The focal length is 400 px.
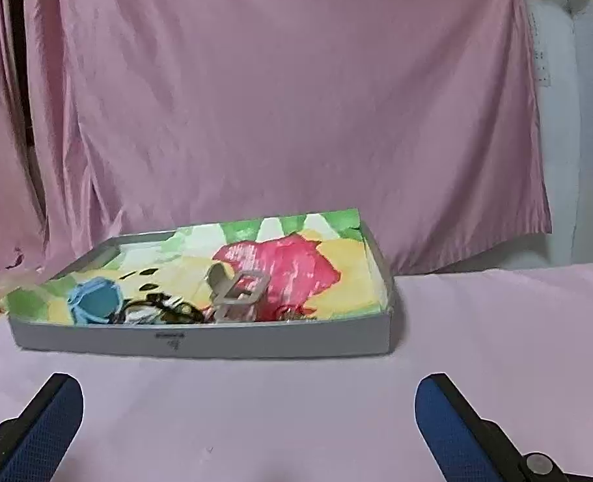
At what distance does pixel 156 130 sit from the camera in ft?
3.471

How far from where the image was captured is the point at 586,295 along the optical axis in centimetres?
32.6

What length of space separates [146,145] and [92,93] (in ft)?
0.795

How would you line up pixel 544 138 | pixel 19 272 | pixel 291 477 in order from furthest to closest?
1. pixel 19 272
2. pixel 544 138
3. pixel 291 477

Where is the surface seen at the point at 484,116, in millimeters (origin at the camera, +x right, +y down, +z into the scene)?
(538, -353, 1005)

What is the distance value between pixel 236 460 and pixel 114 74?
113.1 centimetres

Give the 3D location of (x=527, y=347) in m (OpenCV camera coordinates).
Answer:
(0.184, 0.079, 0.269)

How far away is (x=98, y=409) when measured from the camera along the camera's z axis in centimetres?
23.6

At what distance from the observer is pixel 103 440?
20.9 cm

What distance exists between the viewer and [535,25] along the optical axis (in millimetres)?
998

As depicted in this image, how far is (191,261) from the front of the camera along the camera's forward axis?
0.485m

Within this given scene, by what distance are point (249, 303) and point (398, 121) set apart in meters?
0.896

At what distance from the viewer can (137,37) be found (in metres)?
0.997

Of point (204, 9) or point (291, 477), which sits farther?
point (204, 9)

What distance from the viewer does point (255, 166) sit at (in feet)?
3.587

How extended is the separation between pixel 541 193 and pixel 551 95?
0.338m

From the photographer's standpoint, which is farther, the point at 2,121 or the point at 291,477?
the point at 2,121

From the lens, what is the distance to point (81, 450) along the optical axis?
7.80 inches

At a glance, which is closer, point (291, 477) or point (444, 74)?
point (291, 477)

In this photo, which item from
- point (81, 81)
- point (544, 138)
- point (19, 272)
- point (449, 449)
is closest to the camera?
point (449, 449)

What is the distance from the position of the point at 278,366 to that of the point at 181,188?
89.0cm

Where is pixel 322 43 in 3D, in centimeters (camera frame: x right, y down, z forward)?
(8.5, -54.9, 102.2)

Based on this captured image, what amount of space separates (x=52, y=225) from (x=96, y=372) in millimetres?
1073
